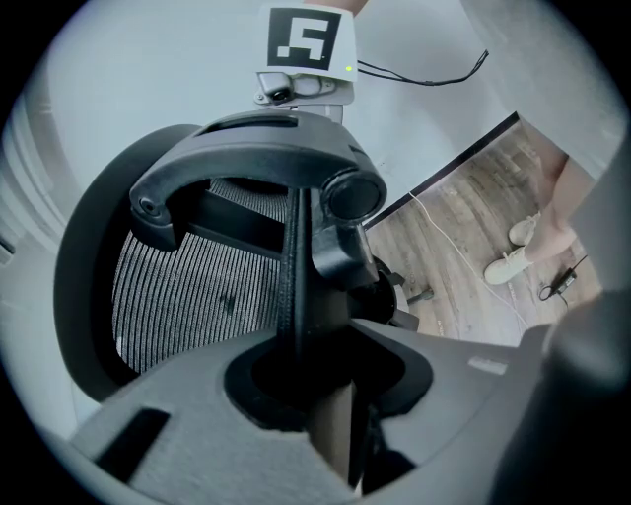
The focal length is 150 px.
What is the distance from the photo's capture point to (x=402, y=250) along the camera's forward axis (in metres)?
1.028

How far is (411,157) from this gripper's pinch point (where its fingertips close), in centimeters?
103.8

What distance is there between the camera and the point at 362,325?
89mm

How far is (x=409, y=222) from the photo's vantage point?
101.2 cm

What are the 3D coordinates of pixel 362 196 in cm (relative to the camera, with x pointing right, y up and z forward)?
(2.0, 2.4, 6.2)

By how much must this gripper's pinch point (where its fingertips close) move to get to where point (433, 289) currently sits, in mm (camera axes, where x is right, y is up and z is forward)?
(715, -182, 668)

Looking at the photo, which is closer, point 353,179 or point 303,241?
point 353,179

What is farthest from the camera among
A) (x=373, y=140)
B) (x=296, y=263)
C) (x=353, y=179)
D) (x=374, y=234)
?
(x=374, y=234)

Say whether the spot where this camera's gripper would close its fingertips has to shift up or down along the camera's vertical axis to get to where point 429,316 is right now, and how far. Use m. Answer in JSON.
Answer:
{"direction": "down", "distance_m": 0.348}

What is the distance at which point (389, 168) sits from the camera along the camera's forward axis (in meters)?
0.808

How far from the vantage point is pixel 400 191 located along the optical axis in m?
0.962

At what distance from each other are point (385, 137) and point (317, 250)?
90.8 centimetres

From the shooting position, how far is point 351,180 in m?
0.056

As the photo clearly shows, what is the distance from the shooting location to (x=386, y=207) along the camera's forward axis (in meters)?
1.118

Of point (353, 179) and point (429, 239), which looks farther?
point (429, 239)

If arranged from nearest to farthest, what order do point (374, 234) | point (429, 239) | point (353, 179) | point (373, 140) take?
point (353, 179)
point (373, 140)
point (429, 239)
point (374, 234)

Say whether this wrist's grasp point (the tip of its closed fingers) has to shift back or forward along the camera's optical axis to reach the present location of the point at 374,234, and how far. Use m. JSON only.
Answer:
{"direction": "forward", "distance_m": 1.194}

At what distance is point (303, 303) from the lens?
0.075 meters

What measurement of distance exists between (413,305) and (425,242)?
43.5 centimetres

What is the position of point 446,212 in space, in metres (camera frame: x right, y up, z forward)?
(0.845, 0.259, 0.782)

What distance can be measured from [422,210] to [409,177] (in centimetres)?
26.4

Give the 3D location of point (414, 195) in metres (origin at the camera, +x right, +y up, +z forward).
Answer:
(0.741, 0.429, 0.980)

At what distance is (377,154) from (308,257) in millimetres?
935

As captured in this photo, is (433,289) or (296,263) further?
(433,289)

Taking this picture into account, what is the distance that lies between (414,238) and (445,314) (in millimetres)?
546

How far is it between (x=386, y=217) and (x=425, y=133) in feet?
2.364

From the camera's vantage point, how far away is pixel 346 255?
0.072m
